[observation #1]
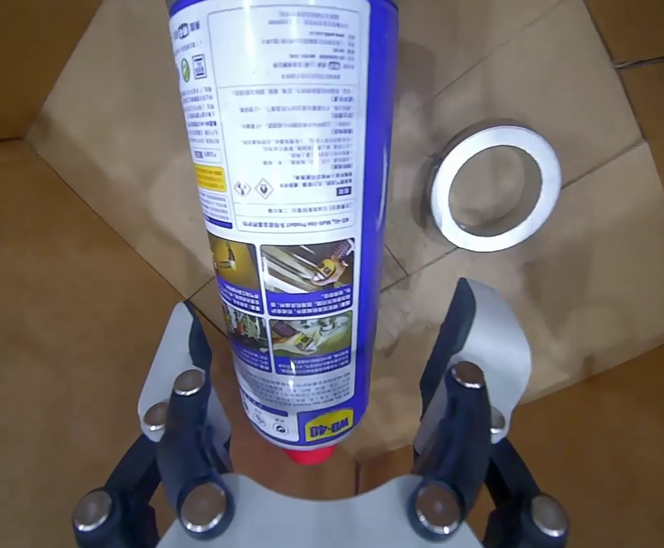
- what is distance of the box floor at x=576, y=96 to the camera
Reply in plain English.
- About 11.7 centimeters.
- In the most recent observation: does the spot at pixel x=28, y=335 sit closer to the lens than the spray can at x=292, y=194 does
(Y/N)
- N
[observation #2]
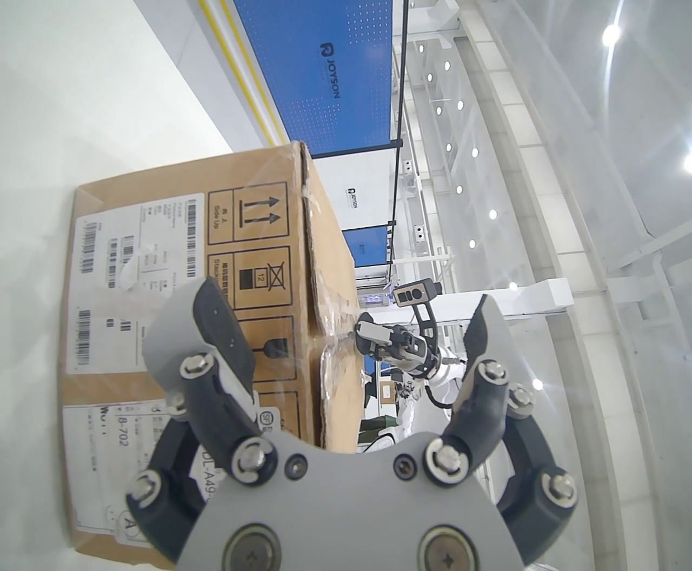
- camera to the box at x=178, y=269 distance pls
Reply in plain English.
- It's roughly 15.9 centimeters from the lens.
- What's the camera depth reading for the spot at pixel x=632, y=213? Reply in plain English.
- It's 405.7 centimeters away.
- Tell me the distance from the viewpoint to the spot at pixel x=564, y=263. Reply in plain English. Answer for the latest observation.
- 500.0 centimeters.
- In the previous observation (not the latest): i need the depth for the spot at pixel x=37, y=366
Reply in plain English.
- The spot at pixel x=37, y=366 sits about 11.1 centimeters away.
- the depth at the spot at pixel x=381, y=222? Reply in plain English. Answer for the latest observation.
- Around 354.6 centimeters.
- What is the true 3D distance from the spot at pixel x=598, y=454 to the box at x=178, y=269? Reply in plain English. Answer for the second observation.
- The distance is about 705.6 centimeters.
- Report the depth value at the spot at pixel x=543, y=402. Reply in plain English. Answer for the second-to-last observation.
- Depth: 18.0 centimeters.
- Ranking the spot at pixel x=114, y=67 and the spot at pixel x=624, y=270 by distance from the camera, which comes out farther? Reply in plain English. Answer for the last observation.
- The spot at pixel x=624, y=270 is further away.
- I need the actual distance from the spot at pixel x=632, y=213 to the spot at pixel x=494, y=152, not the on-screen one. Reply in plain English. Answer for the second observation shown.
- The distance is about 338.5 centimeters.
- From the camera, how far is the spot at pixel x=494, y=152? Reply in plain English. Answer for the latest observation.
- It's 637.3 centimeters away.
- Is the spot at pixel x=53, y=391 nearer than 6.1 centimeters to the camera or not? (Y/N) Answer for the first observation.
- N
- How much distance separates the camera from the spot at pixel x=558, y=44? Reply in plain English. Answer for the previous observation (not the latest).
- Maybe 11.1 centimeters.
